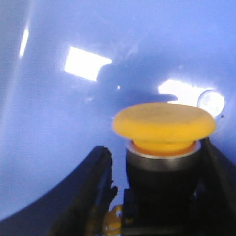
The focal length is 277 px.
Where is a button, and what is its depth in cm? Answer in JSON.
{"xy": [164, 126], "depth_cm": 10.3}
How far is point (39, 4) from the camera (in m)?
0.150
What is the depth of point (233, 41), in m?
0.158
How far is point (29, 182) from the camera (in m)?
0.160
